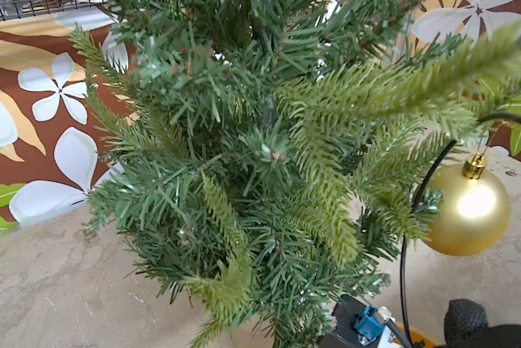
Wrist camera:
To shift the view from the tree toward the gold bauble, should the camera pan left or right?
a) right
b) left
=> a
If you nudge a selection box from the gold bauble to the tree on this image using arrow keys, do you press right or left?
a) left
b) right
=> a
